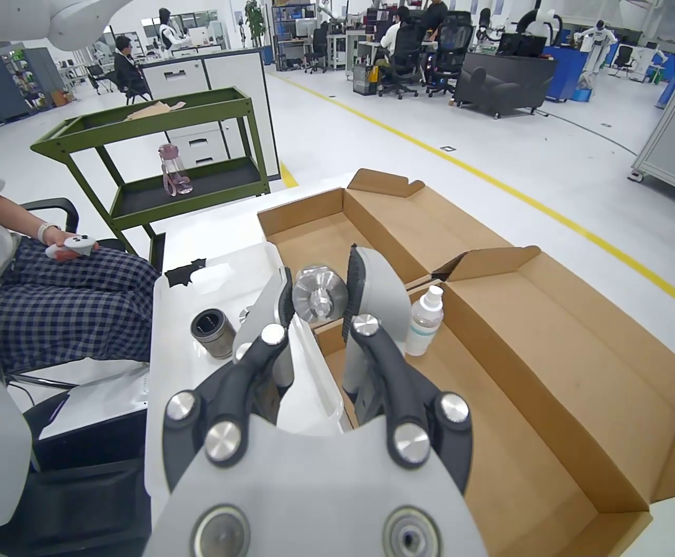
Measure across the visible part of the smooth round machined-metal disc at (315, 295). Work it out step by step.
Physical size: about 2.4 cm
Edge pixels: (293, 295), (347, 295)
Apparent size = 347 - 293 = 54 px
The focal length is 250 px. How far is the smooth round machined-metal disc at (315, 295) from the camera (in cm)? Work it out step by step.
Distance from the camera = focal length * physical size / apparent size = 250 * 2.4 / 54 = 11.1 cm
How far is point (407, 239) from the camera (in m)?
0.466
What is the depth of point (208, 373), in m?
0.386
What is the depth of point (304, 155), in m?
2.374
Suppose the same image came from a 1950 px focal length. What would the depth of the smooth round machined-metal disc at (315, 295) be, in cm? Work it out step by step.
Distance from the camera = focal length * physical size / apparent size = 1950 * 2.4 / 54 = 86.7 cm
